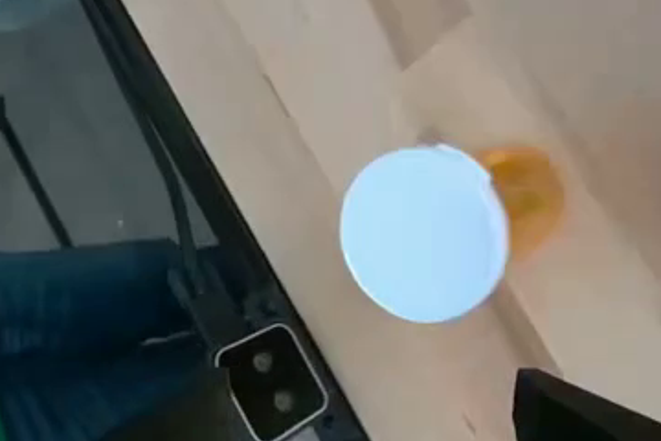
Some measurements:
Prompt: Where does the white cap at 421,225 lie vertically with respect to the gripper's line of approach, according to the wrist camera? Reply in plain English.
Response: 0.018 m up.

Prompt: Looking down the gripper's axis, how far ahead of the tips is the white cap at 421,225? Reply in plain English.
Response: I'd say 0.050 m.

